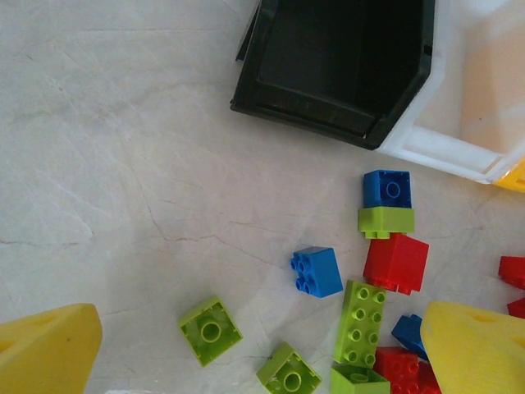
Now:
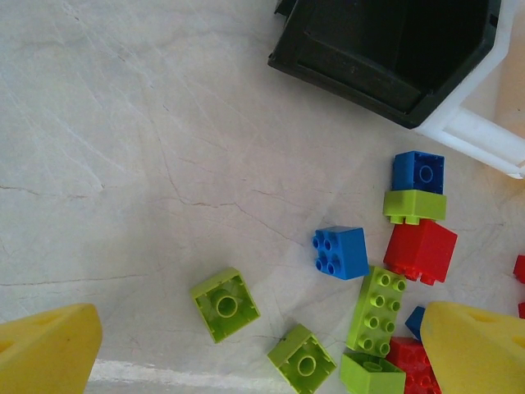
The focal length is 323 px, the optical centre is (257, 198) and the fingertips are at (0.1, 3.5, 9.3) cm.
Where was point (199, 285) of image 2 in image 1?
[186, 314]
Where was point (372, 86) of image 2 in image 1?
[328, 117]
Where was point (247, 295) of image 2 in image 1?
[229, 319]
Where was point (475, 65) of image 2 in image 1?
[418, 89]
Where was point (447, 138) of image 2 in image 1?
[408, 155]
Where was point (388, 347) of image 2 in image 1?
[373, 358]
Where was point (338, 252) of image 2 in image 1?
[311, 272]
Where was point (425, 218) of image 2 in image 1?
[395, 232]
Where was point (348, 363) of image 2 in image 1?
[336, 376]
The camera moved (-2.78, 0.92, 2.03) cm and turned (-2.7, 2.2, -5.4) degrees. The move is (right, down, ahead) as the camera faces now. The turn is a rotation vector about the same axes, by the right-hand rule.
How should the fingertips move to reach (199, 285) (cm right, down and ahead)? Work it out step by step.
Match in image 1: (186, 314)
Lens distortion: small
With the camera's turn undone = (186, 314) rotated by (2.7, -2.2, 5.4) degrees = (164, 290)
Shift in x = 164 - 199 = -35 px
Pixels from centre = 164 - 257 = -93 px
Depth = (focal length * move right - pixels from centre * move ahead) / shift = (323 * (-2.78) - (-93) * 2.03) / (-35) = (-897.94 - (-188.79)) / (-35) = -709.15 / (-35) = 20.3 cm
Right of the camera = (x - centre x) * depth / focal length = (199 - 257) * 20.3 / 323 = -3.6 cm
Down from the camera = (y - centre y) * depth / focal length = (285 - 198) * 20.3 / 323 = 5.5 cm
From the fingertips = (right, down, depth) - fingertips = (-3.6, 5.5, 20.3) - (0.1, 3.5, 9.3) = (-3.7, 2.0, 11.0) cm
Between the fingers? no
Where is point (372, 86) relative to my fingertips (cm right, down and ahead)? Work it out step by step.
Match in image 1: (328, 117)
Lens distortion: small
With the camera's turn undone = (328, 117) rotated by (2.7, -2.2, 5.4) degrees = (324, 108)
Shift in x = 324 - 372 = -48 px
Pixels from centre = 324 - 257 = 67 px
Depth = (focal length * move right - pixels from centre * move ahead) / shift = (323 * (-2.78) - 67 * 2.03) / (-48) = (-897.94 - 136.01) / (-48) = -1033.95 / (-48) = 21.5 cm
Right of the camera = (x - centre x) * depth / focal length = (372 - 257) * 21.5 / 323 = 7.7 cm
Down from the camera = (y - centre y) * depth / focal length = (86 - 198) * 21.5 / 323 = -7.5 cm
From the fingertips = (right, down, depth) - fingertips = (7.7, -7.5, 21.5) - (0.1, 3.5, 9.3) = (7.6, -11.0, 12.2) cm
Between the fingers? no
